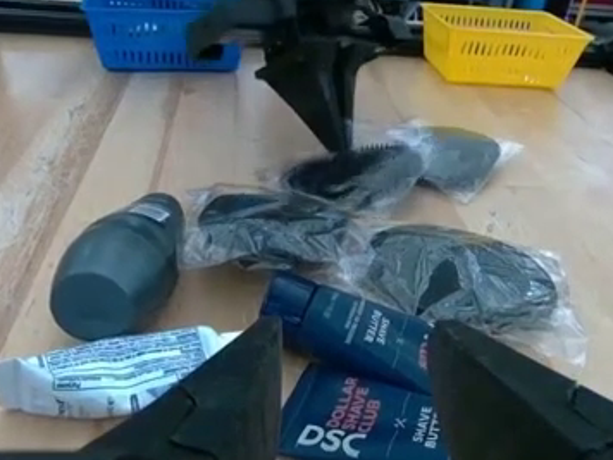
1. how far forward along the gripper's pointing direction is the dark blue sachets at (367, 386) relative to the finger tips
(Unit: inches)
3 inches from the fingertips.
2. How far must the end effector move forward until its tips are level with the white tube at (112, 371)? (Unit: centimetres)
The white tube at (112, 371) is 8 centimetres ahead.
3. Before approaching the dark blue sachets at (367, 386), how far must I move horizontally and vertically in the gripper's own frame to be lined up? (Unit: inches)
Shift 1 inch to the right and 3 inches down.
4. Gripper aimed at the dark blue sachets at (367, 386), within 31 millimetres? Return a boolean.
false
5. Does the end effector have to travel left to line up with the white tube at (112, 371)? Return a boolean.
true
